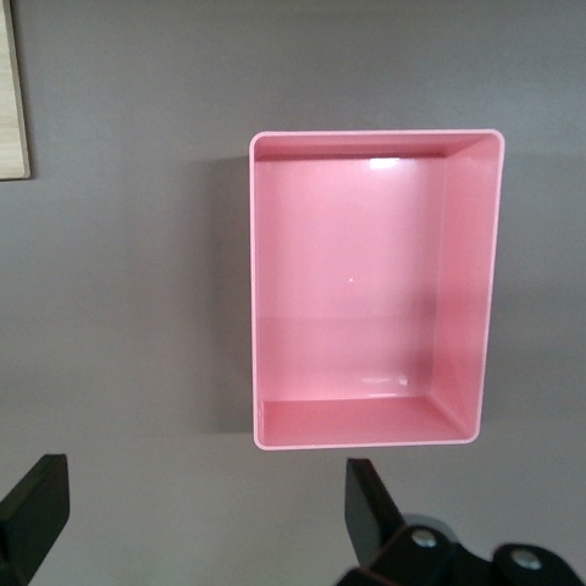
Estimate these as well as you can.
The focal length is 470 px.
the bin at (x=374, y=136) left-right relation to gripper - Right
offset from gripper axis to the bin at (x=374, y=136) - Right 14 centimeters; up 18 centimeters
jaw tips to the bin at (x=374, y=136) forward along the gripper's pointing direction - 31 centimeters
